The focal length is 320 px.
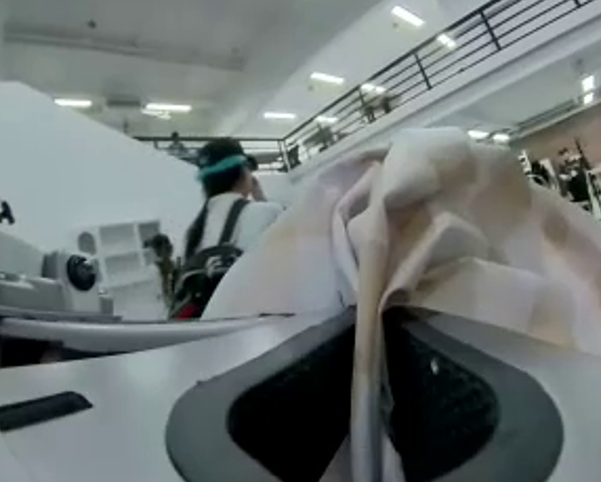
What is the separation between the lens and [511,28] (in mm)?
3231

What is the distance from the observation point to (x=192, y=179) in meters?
4.422

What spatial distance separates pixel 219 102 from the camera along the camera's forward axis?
8.706 meters

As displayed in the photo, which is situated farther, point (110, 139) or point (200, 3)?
point (200, 3)

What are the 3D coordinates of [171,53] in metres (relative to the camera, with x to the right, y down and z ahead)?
(-3.160, -4.029, 6.385)

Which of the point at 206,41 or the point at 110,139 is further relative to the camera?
the point at 206,41

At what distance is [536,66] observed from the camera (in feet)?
9.934

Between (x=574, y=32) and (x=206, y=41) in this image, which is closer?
(x=574, y=32)

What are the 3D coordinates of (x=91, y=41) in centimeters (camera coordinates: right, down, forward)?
(-455.8, -370.5, 536.0)

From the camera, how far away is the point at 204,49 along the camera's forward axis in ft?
21.241

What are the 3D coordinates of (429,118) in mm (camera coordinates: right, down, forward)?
(2023, -1882, 4453)

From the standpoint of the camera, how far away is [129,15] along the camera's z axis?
4.992m

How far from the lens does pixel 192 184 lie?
440.4cm

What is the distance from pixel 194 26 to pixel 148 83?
2.212m

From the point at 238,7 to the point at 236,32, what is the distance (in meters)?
0.771

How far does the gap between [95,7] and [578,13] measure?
313.88 inches

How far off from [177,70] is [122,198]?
496.1cm

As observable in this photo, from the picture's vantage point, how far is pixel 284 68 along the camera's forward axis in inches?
259.60

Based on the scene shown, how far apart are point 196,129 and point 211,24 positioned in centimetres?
376.3

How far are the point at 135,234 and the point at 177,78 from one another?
5466 millimetres

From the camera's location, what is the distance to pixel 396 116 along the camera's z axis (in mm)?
4757
